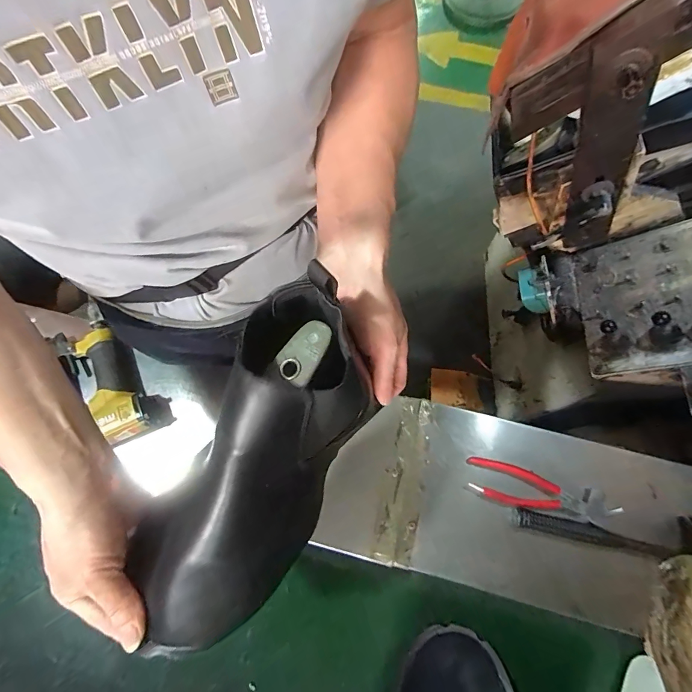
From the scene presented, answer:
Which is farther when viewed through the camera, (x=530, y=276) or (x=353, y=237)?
(x=530, y=276)

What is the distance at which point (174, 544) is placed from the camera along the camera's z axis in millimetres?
273

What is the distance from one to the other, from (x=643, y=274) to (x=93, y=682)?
3.268ft

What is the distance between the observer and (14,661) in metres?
0.486

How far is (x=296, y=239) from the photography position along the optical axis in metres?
0.360

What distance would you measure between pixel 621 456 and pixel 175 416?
64.5 centimetres

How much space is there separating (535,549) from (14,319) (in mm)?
615

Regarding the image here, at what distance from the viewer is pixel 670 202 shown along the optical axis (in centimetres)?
60.2

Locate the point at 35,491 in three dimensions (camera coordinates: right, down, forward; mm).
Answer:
(-223, 104, 272)

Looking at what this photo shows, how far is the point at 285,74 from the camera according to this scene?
0.703ft

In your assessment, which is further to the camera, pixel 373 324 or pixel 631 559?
pixel 631 559

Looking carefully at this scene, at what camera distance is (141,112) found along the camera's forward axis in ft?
0.644

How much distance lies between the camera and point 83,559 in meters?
0.259

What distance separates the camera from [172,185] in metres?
0.233

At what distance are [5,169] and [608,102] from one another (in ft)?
1.833

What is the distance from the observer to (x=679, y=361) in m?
0.571

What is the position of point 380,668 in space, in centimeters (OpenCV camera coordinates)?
(4.1, 38.3, 45.1)

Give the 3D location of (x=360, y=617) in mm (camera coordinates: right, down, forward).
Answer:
(19, 344, 480)

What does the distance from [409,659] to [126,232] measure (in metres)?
0.545

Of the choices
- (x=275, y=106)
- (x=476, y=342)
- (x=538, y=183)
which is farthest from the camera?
(x=476, y=342)

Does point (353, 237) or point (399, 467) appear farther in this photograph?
point (399, 467)

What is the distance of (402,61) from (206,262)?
0.236 m

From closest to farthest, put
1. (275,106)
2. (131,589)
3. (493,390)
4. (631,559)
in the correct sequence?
(275,106)
(131,589)
(631,559)
(493,390)
